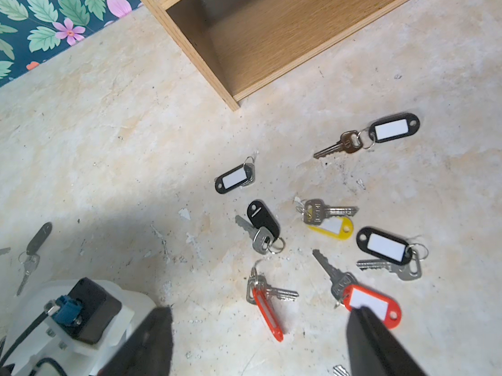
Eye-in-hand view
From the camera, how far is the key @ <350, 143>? Depth: 12.8 in.
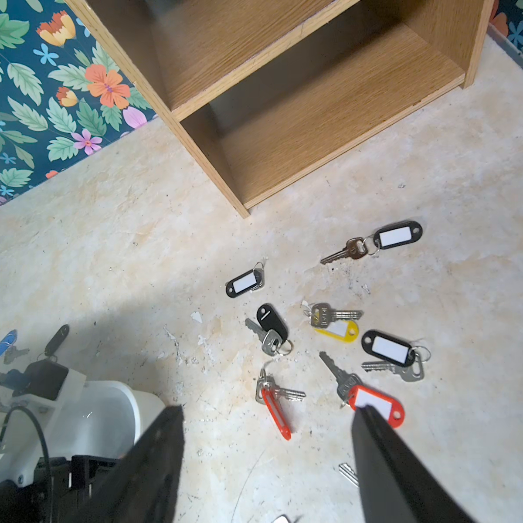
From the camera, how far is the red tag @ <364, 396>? Depth: 10.6 in.
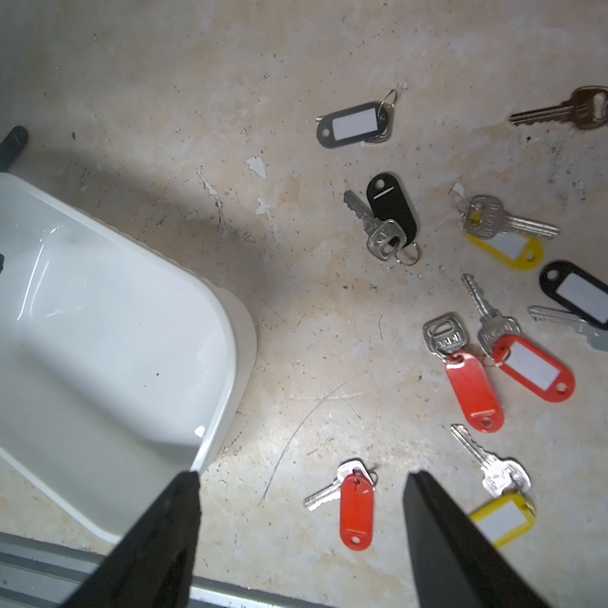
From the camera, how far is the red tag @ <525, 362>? Depth: 8.1 in.
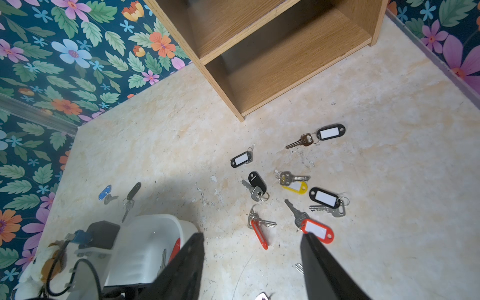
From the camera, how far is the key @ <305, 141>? Depth: 12.7 in.
